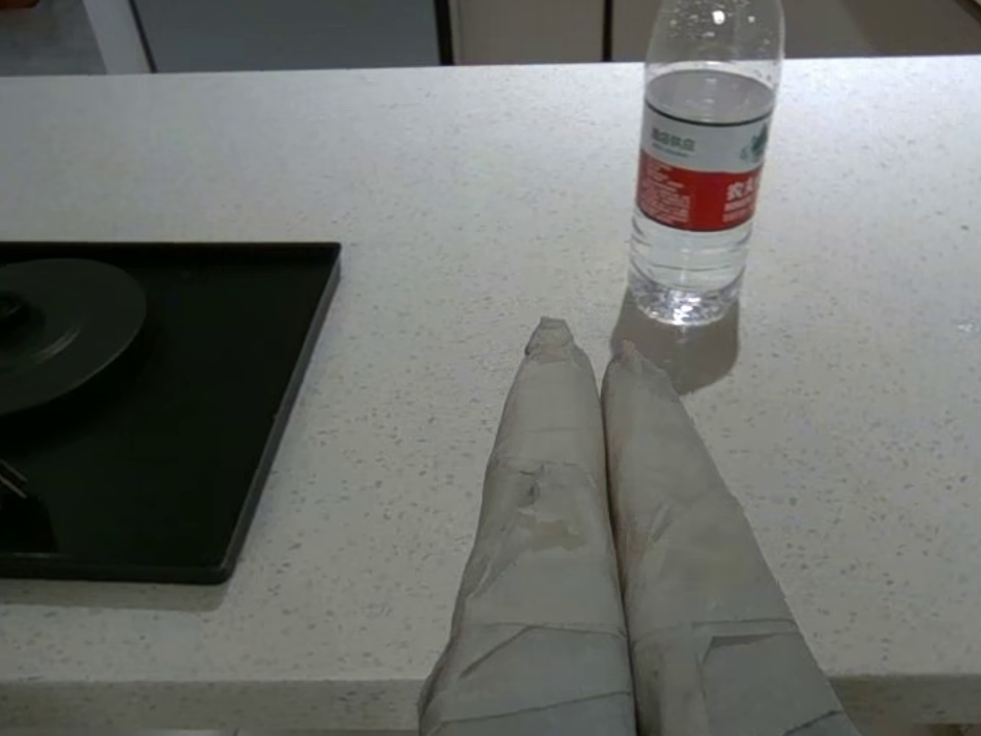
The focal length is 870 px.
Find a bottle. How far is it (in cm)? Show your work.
Location: (713, 64)
Opposite edges: (642, 129), (767, 143)
Size in pixels = sqrt((767 - 642)**2 + (143 - 129)**2) = 126 px
True size ~ 5.9 cm
Depth = focal length * true size / size in pixels = 870 * 5.9 / 126 = 40.7 cm
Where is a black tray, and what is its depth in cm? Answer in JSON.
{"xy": [144, 472], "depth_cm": 39.1}
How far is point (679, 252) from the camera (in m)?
0.440
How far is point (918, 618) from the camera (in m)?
0.333
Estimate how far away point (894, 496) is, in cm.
37.5
